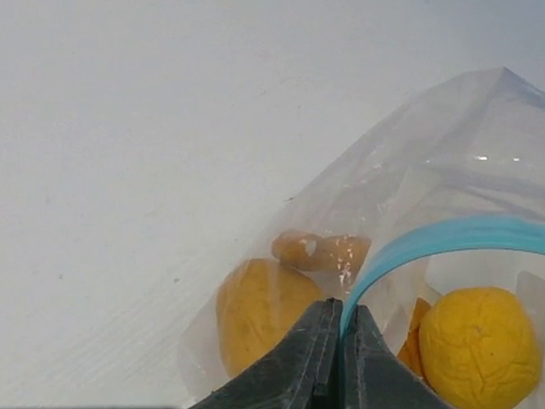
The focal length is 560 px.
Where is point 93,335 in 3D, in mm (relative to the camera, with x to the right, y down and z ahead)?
(-104, 77, 343)

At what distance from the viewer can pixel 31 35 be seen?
1.471ft

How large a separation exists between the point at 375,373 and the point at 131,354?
269mm

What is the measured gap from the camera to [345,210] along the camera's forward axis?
1.204ft

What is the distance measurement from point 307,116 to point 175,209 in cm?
11.4

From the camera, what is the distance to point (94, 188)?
0.387 meters

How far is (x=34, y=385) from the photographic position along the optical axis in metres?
0.331

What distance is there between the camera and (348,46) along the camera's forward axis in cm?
43.4

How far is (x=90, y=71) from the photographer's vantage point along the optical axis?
43.1cm

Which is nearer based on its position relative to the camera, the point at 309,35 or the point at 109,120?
the point at 109,120

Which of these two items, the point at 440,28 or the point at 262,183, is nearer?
the point at 262,183

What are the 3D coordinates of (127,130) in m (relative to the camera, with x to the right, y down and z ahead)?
(-0.096, -0.050, 0.407)

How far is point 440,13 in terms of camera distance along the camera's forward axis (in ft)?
1.467

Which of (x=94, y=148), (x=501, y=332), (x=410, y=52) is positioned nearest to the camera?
(x=501, y=332)

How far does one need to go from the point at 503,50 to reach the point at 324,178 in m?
0.185

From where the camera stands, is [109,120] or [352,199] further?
[109,120]

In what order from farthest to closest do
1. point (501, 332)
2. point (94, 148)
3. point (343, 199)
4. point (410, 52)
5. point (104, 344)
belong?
1. point (410, 52)
2. point (94, 148)
3. point (343, 199)
4. point (104, 344)
5. point (501, 332)

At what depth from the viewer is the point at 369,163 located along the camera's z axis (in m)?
0.384

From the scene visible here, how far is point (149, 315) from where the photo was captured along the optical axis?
1.135 ft

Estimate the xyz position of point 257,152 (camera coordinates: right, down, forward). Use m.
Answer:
(-0.009, -0.035, 0.394)

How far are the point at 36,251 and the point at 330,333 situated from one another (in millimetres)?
294

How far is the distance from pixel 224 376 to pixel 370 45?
10.56 inches

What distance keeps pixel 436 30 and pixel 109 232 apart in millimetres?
287
